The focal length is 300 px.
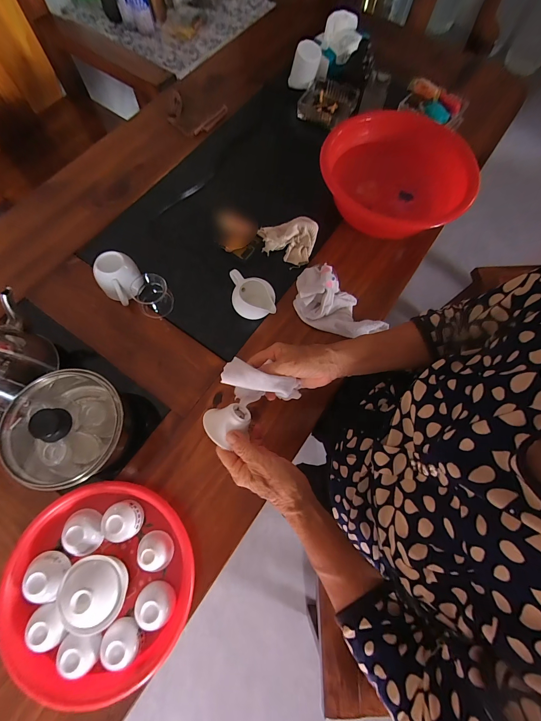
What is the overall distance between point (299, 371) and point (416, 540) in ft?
0.660

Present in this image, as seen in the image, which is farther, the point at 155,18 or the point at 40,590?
the point at 155,18

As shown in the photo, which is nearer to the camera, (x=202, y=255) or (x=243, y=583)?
(x=202, y=255)

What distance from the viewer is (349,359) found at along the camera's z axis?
37.4 centimetres

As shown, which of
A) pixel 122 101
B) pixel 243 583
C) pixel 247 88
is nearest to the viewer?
pixel 247 88

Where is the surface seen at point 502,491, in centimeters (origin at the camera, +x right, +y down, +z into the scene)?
(15.4, 8.8, 19.8)

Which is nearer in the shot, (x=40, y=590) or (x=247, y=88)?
(x=40, y=590)

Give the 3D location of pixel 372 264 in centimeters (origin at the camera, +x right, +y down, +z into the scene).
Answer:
(21.1, -20.0, 61.8)

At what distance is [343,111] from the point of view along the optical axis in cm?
73.0

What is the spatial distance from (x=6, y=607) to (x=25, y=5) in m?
1.639

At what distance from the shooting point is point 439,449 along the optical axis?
24.6 cm

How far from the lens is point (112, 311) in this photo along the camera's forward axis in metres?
0.567

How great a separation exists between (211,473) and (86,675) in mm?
285

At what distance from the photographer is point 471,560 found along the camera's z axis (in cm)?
22.0

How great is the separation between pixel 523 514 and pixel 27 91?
191.2 centimetres

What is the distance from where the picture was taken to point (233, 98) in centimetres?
82.6

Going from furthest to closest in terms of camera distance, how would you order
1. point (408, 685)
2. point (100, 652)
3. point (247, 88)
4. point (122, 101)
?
point (122, 101)
point (247, 88)
point (100, 652)
point (408, 685)

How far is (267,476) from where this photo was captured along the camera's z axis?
0.327 meters

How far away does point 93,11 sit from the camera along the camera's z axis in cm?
110.8

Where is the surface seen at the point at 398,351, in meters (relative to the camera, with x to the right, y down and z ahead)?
(0.161, -0.012, 0.375)

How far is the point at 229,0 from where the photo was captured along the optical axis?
1.145 metres

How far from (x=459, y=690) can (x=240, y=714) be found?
1139mm

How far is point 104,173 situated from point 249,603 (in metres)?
1.309
